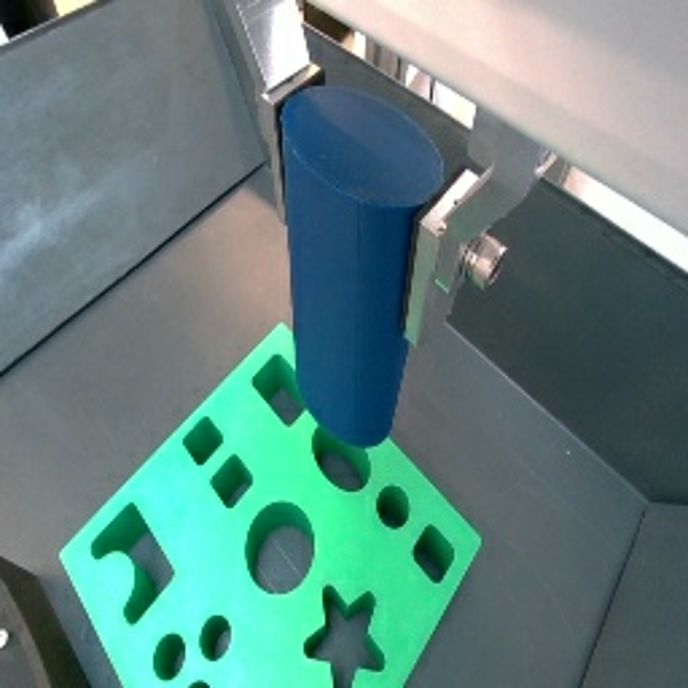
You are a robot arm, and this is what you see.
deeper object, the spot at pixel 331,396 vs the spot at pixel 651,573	the spot at pixel 651,573
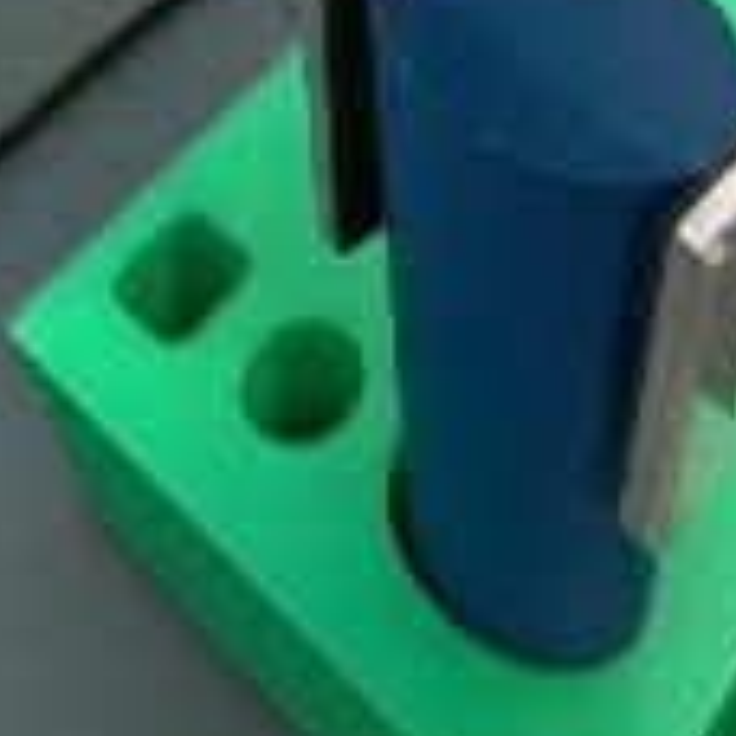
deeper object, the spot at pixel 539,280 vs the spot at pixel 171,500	the spot at pixel 171,500
